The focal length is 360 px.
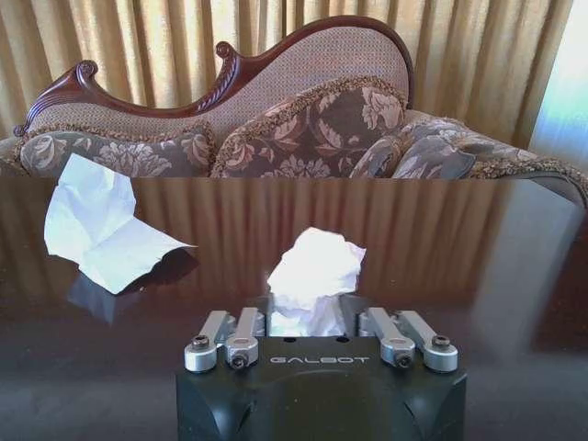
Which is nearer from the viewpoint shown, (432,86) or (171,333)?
(171,333)

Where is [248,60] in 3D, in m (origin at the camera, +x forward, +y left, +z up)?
(1.507, 0.176, 0.682)

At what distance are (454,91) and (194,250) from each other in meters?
2.240

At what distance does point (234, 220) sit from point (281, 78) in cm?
126.5

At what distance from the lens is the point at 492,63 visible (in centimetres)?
208.4

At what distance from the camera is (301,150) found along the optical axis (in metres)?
1.336

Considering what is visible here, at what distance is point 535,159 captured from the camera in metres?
0.843

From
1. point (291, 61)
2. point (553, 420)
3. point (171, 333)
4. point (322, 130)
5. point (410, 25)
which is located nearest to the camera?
point (553, 420)

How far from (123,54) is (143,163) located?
3.151 ft

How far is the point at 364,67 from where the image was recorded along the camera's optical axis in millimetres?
1441

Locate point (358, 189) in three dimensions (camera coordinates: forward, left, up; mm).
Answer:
(437, -83, 40)

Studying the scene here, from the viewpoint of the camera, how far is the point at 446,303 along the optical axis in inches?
9.68

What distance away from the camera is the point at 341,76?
1.298m

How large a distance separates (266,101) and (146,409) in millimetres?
1434

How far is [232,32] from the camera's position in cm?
186.9

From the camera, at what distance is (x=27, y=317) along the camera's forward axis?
22.4cm

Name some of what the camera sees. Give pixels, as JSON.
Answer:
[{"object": "crumpled white scrap", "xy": [312, 267]}]

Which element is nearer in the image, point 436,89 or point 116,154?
point 116,154
